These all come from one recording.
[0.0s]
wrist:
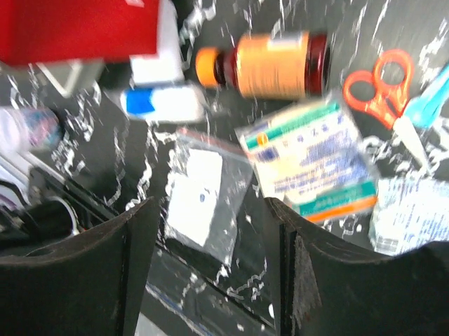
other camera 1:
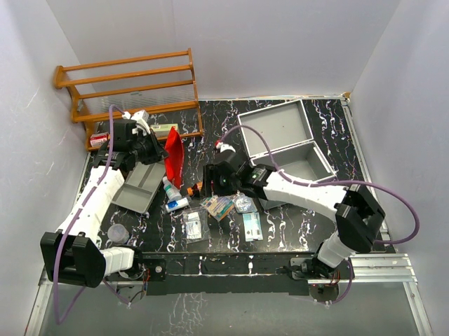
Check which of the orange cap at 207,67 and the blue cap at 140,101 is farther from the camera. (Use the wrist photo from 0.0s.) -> Probably the blue cap.
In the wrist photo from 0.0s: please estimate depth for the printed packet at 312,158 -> Somewhere near 218 mm.
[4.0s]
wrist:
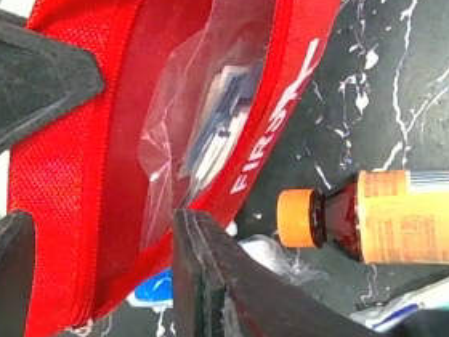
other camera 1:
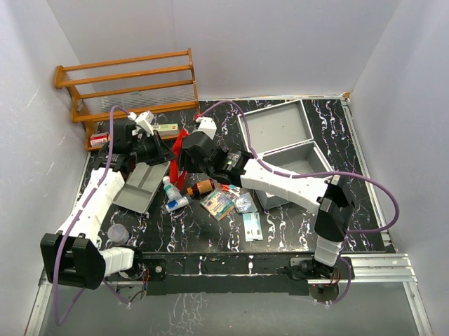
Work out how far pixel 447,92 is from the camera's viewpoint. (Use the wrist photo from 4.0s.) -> Pixel 447,92 sits about 323 mm away.
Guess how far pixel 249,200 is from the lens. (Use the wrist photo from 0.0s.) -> 266 mm, roughly.
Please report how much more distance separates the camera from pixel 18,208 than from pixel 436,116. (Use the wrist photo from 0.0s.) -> My estimate is 159 mm.
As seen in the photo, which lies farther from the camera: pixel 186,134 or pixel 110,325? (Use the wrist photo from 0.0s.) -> It would be pixel 186,134.
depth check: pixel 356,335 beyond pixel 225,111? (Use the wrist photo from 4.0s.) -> nope
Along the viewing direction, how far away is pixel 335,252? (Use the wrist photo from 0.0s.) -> Roughly 71 mm.
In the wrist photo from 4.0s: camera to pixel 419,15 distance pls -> Approximately 328 mm.
